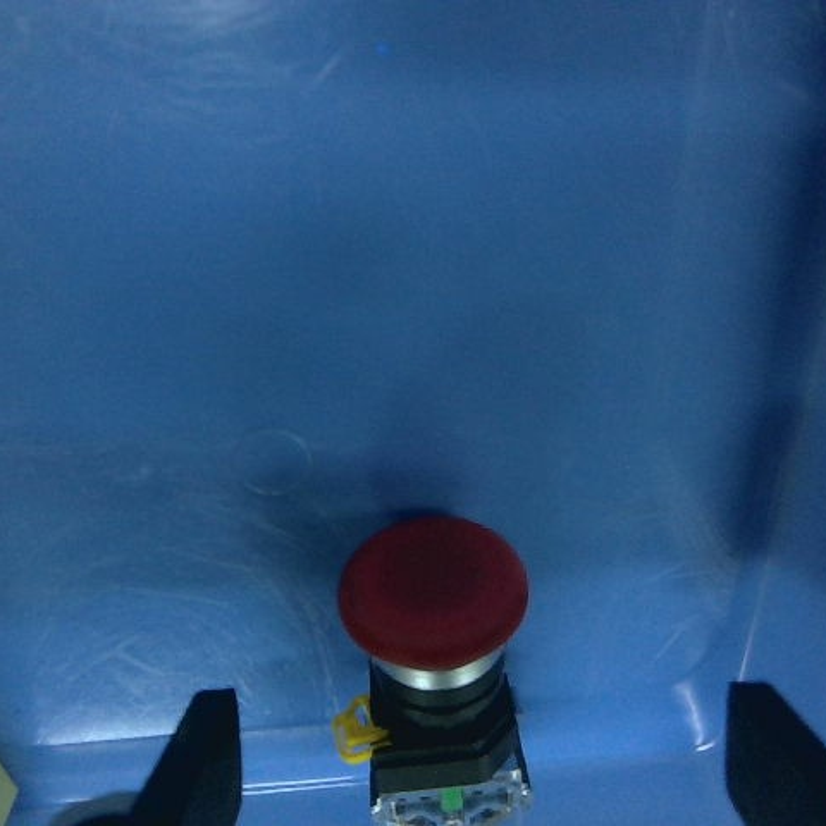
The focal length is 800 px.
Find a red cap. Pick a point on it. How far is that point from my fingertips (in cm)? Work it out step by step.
Where the fingertips would meet: pixel (476, 702), depth ≈ 16.0 cm
Red cap: pixel (434, 589), depth ≈ 16.0 cm
Ahead = object depth - fingertip depth = 16.0 - 16.0 = 0.0 cm
Right of the fingertips ≈ -0.8 cm
Down from the fingertips ≈ -2.3 cm
Total distance = √(ahead² + right² + down²) = √(0.0² + (-0.8)² + (-2.3)²) = 2.4 cm
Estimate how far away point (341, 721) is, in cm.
18.3
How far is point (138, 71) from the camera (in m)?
0.131
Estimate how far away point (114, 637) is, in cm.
19.1
